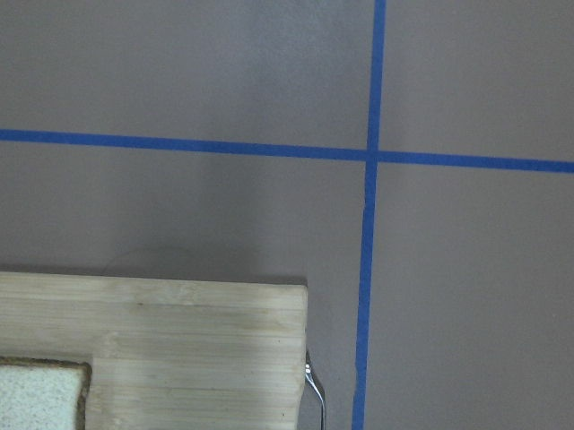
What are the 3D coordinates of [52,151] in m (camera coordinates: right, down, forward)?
(-0.209, -0.055, 0.367)

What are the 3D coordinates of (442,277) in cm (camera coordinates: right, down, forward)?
(13.5, 5.6, 36.3)

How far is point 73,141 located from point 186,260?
0.146 meters

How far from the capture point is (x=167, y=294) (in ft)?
1.138

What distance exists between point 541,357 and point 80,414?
39.6 centimetres

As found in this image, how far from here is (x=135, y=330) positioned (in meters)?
0.347

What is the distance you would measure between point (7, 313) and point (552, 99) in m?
0.508

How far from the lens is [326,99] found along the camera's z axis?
1.207 feet

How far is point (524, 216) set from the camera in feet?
1.195

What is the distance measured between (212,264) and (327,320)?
0.112 meters

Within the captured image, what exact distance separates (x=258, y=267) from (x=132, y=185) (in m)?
0.133

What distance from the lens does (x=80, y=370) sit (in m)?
0.339

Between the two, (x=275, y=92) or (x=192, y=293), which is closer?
(x=192, y=293)

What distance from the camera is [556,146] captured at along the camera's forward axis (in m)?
0.366

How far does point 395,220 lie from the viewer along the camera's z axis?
364 millimetres

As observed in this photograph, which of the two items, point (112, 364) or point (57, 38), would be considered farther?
point (57, 38)

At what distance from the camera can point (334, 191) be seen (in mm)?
365

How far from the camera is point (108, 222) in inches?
14.36

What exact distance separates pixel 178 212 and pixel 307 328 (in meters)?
0.151

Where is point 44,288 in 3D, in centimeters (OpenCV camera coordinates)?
(-20.5, 6.3, 34.9)
